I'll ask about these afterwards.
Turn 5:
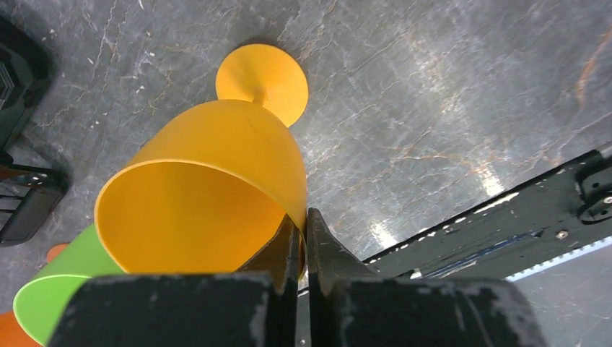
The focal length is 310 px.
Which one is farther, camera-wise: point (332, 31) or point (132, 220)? Point (332, 31)
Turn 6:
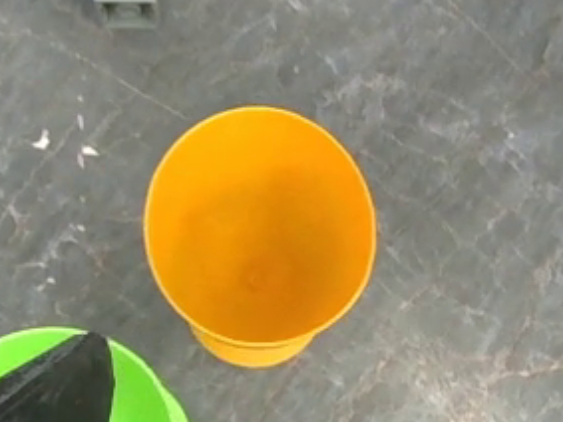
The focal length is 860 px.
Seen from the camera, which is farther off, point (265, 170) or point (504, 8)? Point (504, 8)
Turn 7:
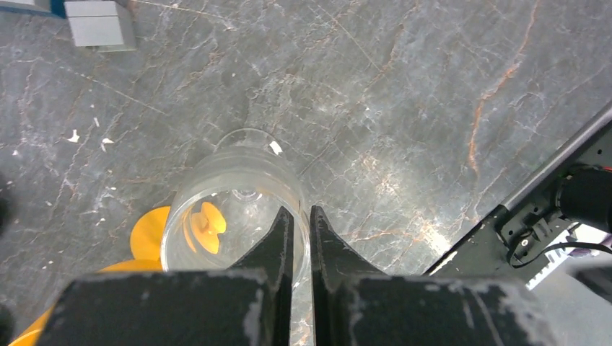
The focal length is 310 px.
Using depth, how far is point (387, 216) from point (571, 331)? 0.348 m
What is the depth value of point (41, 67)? 0.245 m
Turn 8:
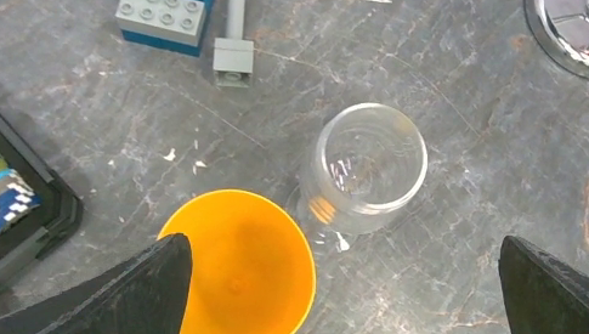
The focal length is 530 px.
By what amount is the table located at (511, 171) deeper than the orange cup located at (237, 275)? 0.180 m
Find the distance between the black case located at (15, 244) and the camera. 0.369 m
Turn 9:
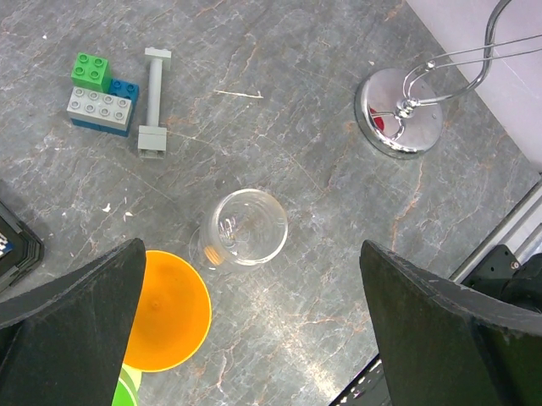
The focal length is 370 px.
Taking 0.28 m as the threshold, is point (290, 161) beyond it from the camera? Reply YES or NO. YES
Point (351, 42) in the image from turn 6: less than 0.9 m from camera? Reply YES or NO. YES
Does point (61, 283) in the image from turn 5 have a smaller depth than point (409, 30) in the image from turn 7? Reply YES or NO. YES
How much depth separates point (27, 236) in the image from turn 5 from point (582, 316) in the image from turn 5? 0.070 m
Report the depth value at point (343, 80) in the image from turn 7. 0.294 m
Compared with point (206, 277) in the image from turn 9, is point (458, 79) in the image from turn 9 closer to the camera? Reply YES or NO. NO
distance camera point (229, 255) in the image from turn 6 0.382 m
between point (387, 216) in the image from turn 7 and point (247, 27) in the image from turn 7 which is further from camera Point (387, 216) in the image from turn 7
